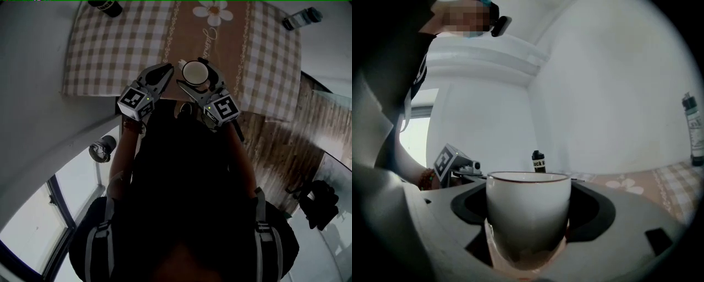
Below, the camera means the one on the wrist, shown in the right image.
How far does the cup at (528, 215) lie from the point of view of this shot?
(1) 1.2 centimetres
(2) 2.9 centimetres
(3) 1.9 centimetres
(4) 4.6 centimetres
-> 4
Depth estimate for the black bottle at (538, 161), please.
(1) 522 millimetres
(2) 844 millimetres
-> 1
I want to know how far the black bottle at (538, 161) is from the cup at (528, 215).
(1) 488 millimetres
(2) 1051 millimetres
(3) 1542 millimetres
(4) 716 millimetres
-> 1
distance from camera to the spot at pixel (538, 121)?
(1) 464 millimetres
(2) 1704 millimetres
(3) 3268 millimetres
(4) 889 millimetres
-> 4
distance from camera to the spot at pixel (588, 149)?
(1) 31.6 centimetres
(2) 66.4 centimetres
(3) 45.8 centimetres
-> 3
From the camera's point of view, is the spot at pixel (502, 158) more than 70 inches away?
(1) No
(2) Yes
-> 1
